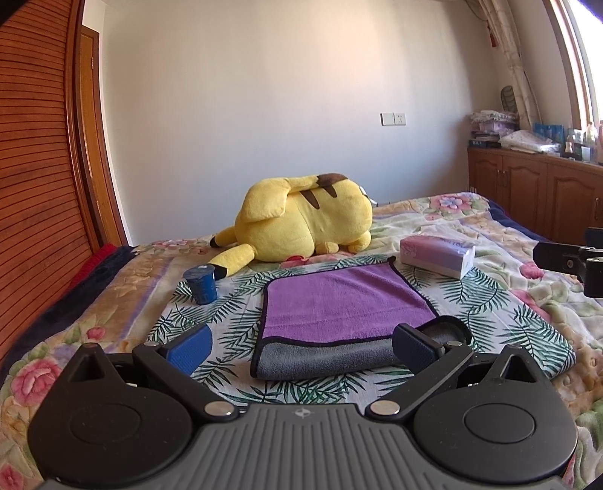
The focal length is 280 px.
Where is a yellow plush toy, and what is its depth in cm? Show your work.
Pixel: (285, 218)
Opposite edges: (279, 178), (294, 255)
Size in the image = √((294 − 279)² + (255 − 178)²) = 78 px
Physical size ≈ 21.7 cm
Depth = focal length × physical size ÷ size in the image = 280 × 21.7 ÷ 78 = 77.9 cm
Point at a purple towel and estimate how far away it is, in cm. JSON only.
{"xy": [331, 322], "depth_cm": 43.9}
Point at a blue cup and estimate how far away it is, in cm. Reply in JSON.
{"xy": [199, 278], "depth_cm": 52.4}
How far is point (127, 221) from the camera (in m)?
1.710
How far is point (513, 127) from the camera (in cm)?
131.4
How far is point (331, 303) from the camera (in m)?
0.490
